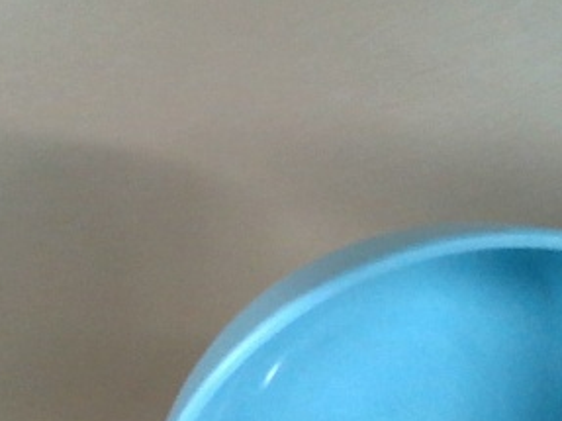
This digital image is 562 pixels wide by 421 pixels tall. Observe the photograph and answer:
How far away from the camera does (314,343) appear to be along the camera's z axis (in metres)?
0.184

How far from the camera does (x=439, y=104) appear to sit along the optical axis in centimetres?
31.4

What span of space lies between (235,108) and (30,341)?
0.131 m

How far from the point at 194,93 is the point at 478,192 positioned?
0.123 m

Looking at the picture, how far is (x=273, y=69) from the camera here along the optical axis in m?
0.303

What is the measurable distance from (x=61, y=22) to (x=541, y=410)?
215 millimetres

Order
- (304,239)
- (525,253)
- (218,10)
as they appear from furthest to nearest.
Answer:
1. (304,239)
2. (218,10)
3. (525,253)

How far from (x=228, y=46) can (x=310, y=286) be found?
18.3 centimetres

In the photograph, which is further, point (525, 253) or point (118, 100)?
point (118, 100)

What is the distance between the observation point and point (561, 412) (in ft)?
0.623

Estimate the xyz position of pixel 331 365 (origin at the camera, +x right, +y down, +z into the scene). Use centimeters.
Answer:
(1.2, 3.8, 18.6)

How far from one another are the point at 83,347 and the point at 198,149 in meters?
0.098

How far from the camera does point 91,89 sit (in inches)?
11.63

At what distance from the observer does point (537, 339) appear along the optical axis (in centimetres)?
18.5

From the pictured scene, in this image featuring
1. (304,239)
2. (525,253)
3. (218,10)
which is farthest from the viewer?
(304,239)

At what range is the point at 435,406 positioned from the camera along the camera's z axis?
0.193 m

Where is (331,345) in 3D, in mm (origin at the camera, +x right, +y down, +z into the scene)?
(12, 33, 185)

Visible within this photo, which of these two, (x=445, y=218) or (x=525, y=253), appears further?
(x=445, y=218)

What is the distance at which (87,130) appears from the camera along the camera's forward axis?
0.298 meters

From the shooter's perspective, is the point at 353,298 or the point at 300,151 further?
the point at 300,151

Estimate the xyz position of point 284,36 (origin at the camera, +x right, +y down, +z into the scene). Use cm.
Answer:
(0.1, -6.7, 30.1)

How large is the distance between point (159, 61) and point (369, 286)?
0.155 meters

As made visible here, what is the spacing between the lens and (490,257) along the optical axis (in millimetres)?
174
